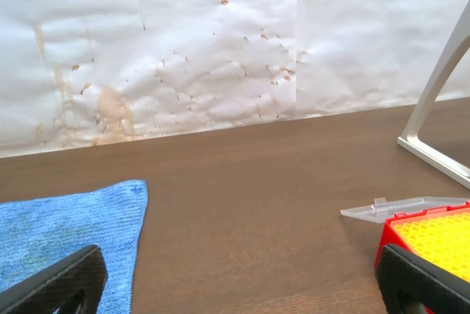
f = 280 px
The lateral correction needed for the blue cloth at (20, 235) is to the left.
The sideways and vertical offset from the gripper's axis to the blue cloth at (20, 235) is 28.6 cm to the left and 17.3 cm down.
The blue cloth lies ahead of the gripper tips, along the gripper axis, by 18.7 cm.
